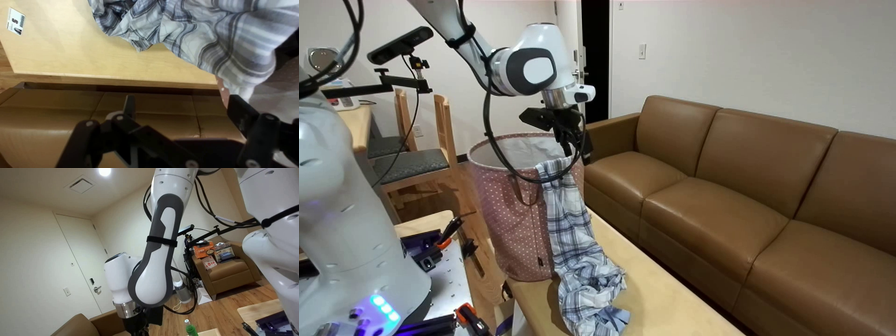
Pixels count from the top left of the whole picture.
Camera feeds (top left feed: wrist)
width of the card at (x=16, y=21), in cm?
The card at (x=16, y=21) has a width of 5.9 cm.
